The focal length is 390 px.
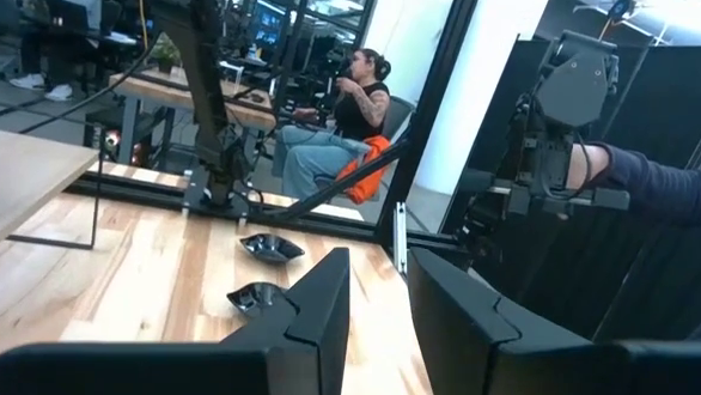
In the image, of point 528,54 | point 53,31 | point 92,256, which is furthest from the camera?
point 53,31

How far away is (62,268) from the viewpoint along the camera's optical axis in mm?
493

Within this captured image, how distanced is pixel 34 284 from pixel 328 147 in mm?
1927

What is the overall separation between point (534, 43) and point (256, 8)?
2.176 metres

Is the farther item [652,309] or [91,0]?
[91,0]

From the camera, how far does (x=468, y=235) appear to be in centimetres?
93.8

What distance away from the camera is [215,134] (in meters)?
0.671

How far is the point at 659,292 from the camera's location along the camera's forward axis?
1.739 meters

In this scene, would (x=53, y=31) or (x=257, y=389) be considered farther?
(x=53, y=31)

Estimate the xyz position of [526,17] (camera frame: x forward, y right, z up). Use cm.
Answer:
(353.8, 160.7, 164.3)

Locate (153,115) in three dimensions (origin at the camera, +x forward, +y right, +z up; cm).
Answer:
(238.1, -122.3, 50.9)

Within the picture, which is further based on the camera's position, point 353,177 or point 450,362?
point 353,177

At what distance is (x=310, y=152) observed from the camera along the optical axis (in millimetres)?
2310

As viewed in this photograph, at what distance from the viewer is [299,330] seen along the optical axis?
0.061 metres

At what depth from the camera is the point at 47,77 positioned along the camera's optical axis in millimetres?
3265

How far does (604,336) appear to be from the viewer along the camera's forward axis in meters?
1.923

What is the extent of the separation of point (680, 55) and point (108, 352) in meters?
2.420

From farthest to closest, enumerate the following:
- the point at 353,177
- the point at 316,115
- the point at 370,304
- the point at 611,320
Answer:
the point at 316,115, the point at 611,320, the point at 353,177, the point at 370,304

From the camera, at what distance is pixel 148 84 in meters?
1.778

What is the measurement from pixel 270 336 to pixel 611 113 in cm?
244.5

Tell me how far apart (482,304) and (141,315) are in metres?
0.492

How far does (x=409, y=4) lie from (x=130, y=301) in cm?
418.5

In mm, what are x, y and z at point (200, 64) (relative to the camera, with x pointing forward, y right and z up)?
(575, -225, 199)
